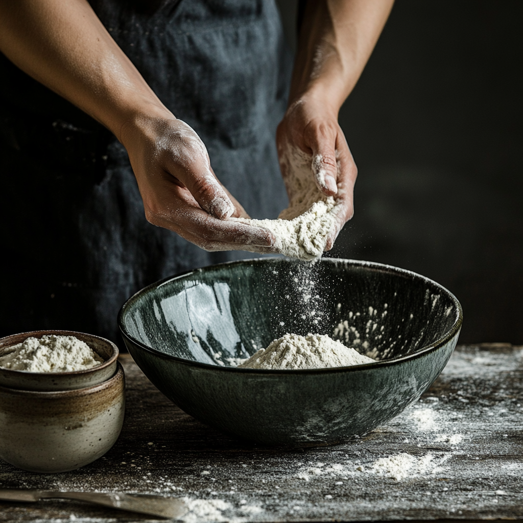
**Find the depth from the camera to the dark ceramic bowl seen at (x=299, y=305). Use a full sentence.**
The distance from the camera to the dark ceramic bowl seen at (x=299, y=305) is 95.6 cm.

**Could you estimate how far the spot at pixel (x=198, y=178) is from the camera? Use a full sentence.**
The spot at pixel (x=198, y=178) lies at roughly 81.4 cm from the camera.

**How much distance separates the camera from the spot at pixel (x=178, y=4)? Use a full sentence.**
The camera sees the spot at pixel (x=178, y=4) at a depth of 103.1 cm.

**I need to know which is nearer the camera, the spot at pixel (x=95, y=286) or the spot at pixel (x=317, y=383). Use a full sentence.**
Weighing the spot at pixel (x=95, y=286) against the spot at pixel (x=317, y=383) for camera distance, the nearer is the spot at pixel (x=317, y=383).

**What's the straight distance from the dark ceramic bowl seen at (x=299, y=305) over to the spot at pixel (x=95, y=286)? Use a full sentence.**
The estimated distance from the spot at pixel (x=95, y=286) to the dark ceramic bowl seen at (x=299, y=305) is 25.6 cm.

